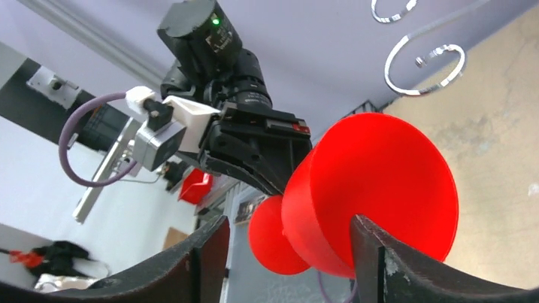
Input: Does the red disc located at [276, 256] appear on the right-hand side relative to the gripper?
Output: No
Input: Would a 4 centimetres advance of the TCP along its approach vector fall short of the red disc located at [276, 256]?
Output: Yes
